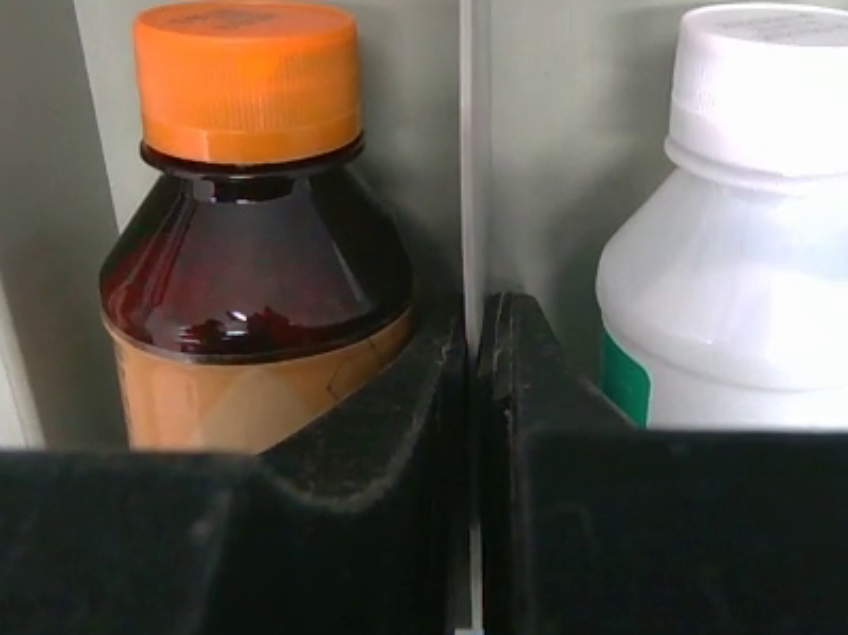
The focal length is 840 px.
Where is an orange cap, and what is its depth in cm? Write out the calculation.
Position in the image: (251, 81)
Edges: (139, 82), (360, 82)
Size in the image = 360 - 139 = 221 px
Real size ≈ 2.8 cm
Distance from the camera = focal length * real size / size in the image = 840 * 2.8 / 221 = 10.6 cm
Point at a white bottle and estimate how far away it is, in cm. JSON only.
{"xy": [761, 302], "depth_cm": 11.4}
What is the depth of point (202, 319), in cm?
11.0
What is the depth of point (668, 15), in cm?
14.1
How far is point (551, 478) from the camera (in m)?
0.038
